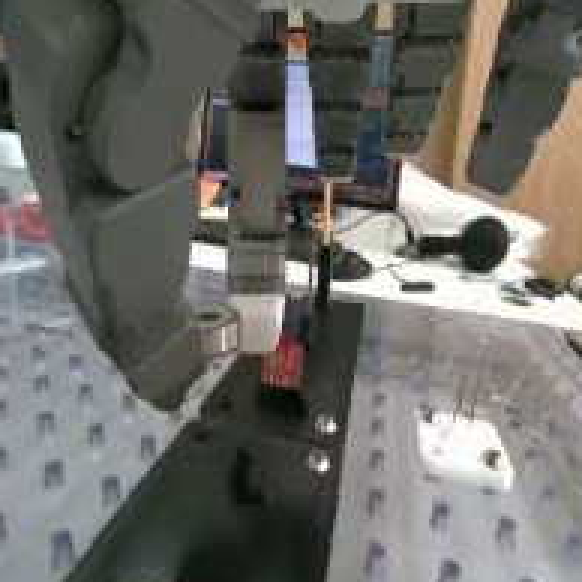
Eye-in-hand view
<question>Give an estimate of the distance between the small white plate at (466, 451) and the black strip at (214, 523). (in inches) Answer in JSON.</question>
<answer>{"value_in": 4.4}</answer>
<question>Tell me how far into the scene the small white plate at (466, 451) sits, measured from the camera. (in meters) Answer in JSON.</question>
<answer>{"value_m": 0.176}</answer>
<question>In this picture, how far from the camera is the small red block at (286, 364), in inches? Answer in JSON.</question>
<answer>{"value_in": 7.9}</answer>
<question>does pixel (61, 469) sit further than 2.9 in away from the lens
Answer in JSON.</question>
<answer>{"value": true}</answer>
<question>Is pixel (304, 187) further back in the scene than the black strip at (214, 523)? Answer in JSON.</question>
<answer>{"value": true}</answer>
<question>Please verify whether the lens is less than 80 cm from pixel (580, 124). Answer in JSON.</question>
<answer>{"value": false}</answer>
